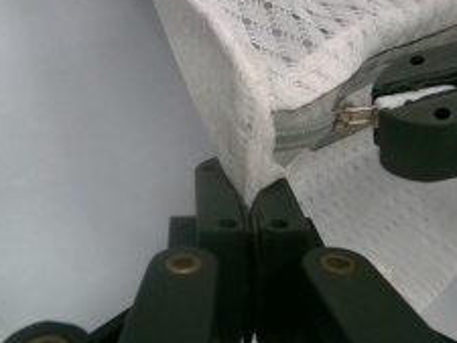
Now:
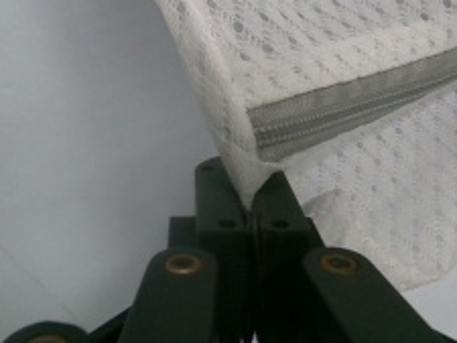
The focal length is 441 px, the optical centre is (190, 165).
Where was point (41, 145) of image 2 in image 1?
[44, 233]
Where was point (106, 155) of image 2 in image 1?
[103, 241]
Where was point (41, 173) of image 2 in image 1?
[43, 260]
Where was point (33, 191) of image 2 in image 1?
[36, 277]
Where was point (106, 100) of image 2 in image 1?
[104, 189]
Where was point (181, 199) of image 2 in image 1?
hidden
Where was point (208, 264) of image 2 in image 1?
on the gripper
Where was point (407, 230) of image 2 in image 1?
hidden
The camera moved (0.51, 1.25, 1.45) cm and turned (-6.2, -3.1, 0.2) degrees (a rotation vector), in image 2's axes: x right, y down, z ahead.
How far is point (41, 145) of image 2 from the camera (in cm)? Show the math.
In image 1: (44, 233)
Lens distortion: small
Without the rotation = (44, 233) rotated by (6.2, 3.1, -0.2) degrees = (72, 185)
Disparity in y = 185 - 145 = 40 px
Pixels from centre = 185 - 165 = 20 px
Depth = (focal length × move down - pixels from centre × move ahead) / disparity = (441 × 1.25 - 20 × 1.45) / 40 = (551.25 - 29) / 40 = 522.25 / 40 = 13.1 cm
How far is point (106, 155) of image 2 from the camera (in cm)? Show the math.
In image 1: (103, 241)
Lens distortion: small
Without the rotation = (103, 241) rotated by (6.2, 3.1, -0.2) degrees = (129, 192)
Disparity in y = 192 - 155 = 37 px
Pixels from centre = 192 - 165 = 27 px
Depth = (focal length × move down - pixels from centre × move ahead) / disparity = (441 × 1.25 - 27 × 1.45) / 37 = (551.25 - 39.15) / 37 = 512.1 / 37 = 13.8 cm
